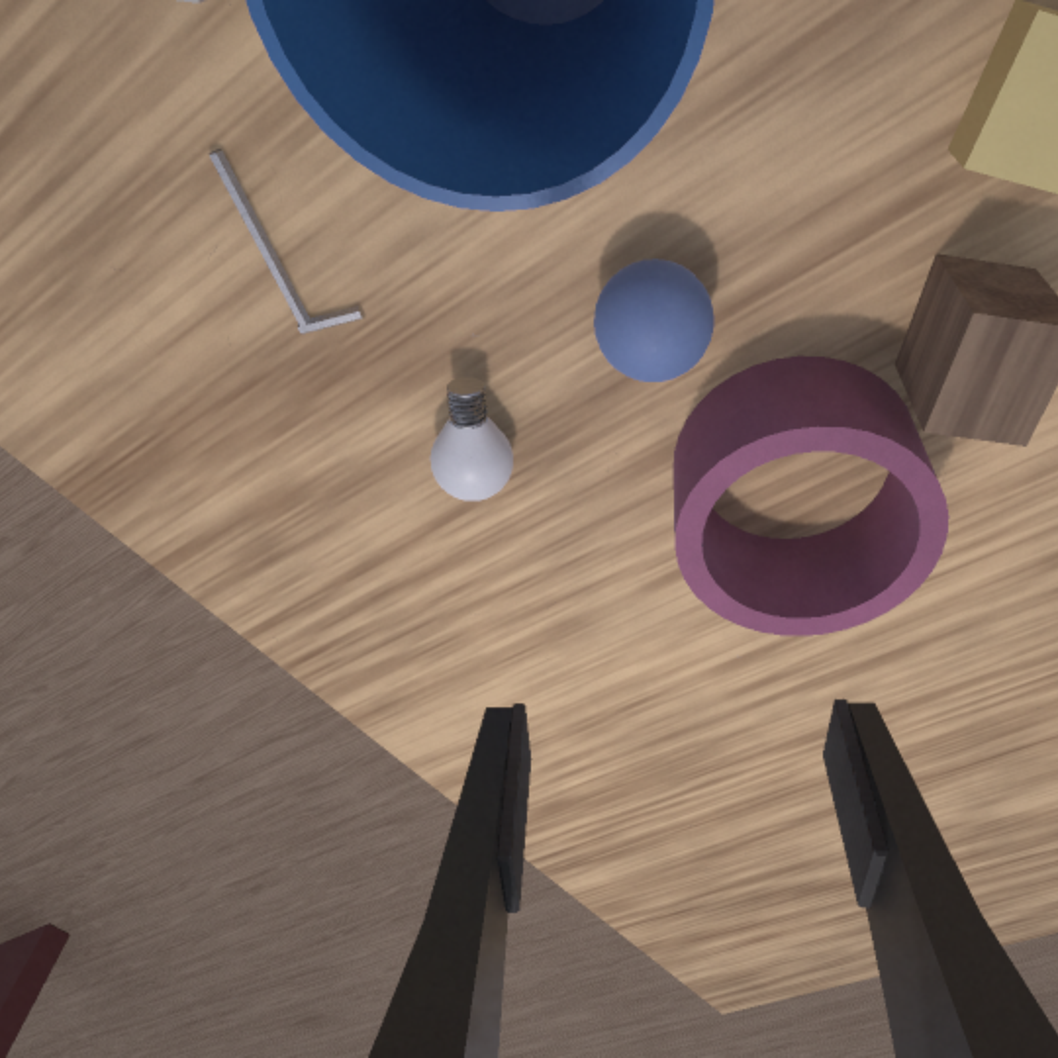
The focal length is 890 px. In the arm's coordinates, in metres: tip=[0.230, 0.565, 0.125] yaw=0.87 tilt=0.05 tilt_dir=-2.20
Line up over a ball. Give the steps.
Ball: at (653, 320)
Spot straight below the gripper: (668, 295)
Error right in the picture: about -0.004 m
Error up in the picture: about -0.006 m
Picture right, in the arm's axes = (cos(yaw), sin(yaw)) = (cos(0.87), sin(0.87)) = (0.645, 0.764)
Picture up, in the arm's axes = (-sin(yaw), cos(yaw)) = (-0.764, 0.645)
Move = error right * picture right + error up * picture up = -0.004 * (0.645, 0.764) + (-0.006) * (-0.764, 0.645) = (0.002, -0.007) m
Target = tip + move = (0.230, 0.565) + (0.002, -0.007) = (0.232, 0.558) m
Distance to move = sqrt(0.002^2 + (-0.007)^2) = 0.007 m
Lined up before the move (within 0.02 m)? 0.007 < 0.02, so yes
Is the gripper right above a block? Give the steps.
Block: at (986, 349)
Spot straight below the gripper: (668, 295)
Error right in the picture: about 0.097 m
Error up in the picture: about -0.011 m
Picture right, in the arm's axes = (cos(yaw), sin(yaw)) = (cos(0.87), sin(0.87)) = (0.645, 0.764)
Picture up, in the arm's axes = (-sin(yaw), cos(yaw)) = (-0.764, 0.645)
Move = error right * picture right + error up * picture up = 0.097 * (0.645, 0.764) + (-0.011) * (-0.764, 0.645) = (0.071, 0.067) m
Target = tip + move = (0.230, 0.565) + (0.071, 0.067) = (0.301, 0.632) m
Distance to move = sqrt(0.071^2 + 0.067^2) = 0.098 m
Lined up (within 0.02 m)? 0.098 >= 0.02, so no
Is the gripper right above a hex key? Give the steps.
Hex key: at (271, 257)
Spot straight below the gripper: (668, 295)
Error right in the picture: about -0.135 m
Error up in the picture: about 0.000 m
Picture right, in the arm's axes = (cos(yaw), sin(yaw)) = (cos(0.87), sin(0.87)) = (0.645, 0.764)
Picture up, in the arm's axes = (-sin(yaw), cos(yaw)) = (-0.764, 0.645)
Move = error right * picture right + error up * picture up = -0.135 * (0.645, 0.764) + 0.000 * (-0.764, 0.645) = (-0.087, -0.103) m
Target = tip + move = (0.230, 0.565) + (-0.087, -0.103) = (0.143, 0.462) m
Distance to move = sqrt((-0.087)^2 + (-0.103)^2) = 0.135 m
Lined up (within 0.02 m)? 0.135 >= 0.02, so no
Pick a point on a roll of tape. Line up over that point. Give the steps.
Roll of tape: at (829, 561)
Spot straight below the gripper: (668, 295)
Error right in the picture: about 0.069 m
Error up in the picture: about -0.119 m
Picture right, in the arm's axes = (cos(yaw), sin(yaw)) = (cos(0.87), sin(0.87)) = (0.645, 0.764)
Picture up, in the arm's axes = (-sin(yaw), cos(yaw)) = (-0.764, 0.645)
Move = error right * picture right + error up * picture up = 0.069 * (0.645, 0.764) + (-0.119) * (-0.764, 0.645) = (0.135, -0.024) m
Target = tip + move = (0.230, 0.565) + (0.135, -0.024) = (0.365, 0.541) m
Distance to move = sqrt(0.135^2 + (-0.024)^2) = 0.137 m
Lined up before the move (within 0.02 m)? 0.137 >= 0.02, so no
